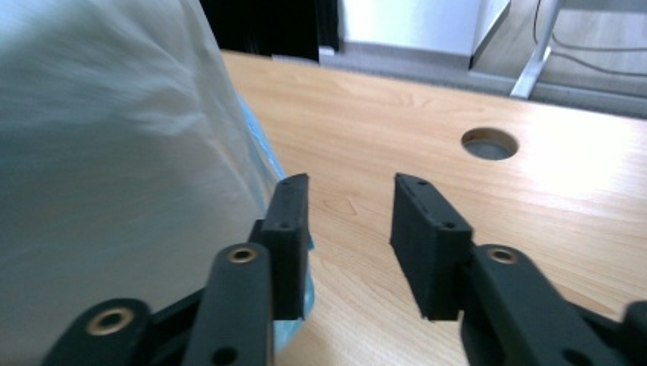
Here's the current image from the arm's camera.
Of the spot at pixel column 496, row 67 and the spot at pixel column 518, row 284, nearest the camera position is the spot at pixel column 518, row 284.
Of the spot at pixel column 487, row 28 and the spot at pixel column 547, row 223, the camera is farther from the spot at pixel column 487, row 28.
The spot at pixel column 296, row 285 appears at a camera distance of 3.1 in.
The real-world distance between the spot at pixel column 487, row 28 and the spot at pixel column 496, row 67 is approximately 9.8 in.
